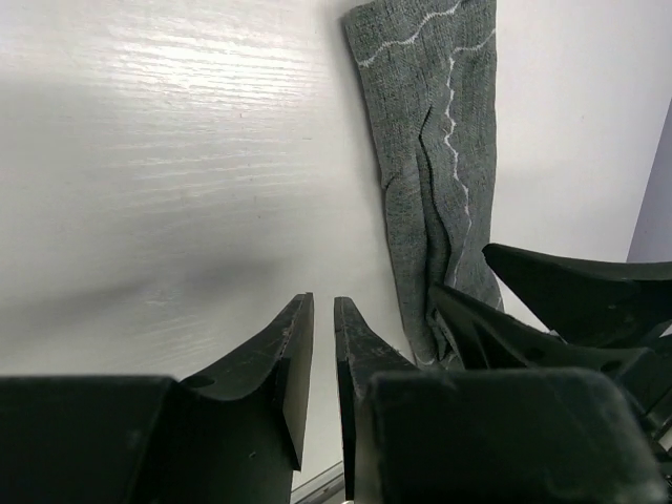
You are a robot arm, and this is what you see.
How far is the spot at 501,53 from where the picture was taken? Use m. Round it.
0.27

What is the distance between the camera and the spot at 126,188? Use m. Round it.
0.15

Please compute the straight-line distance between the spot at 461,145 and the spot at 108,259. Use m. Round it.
0.19

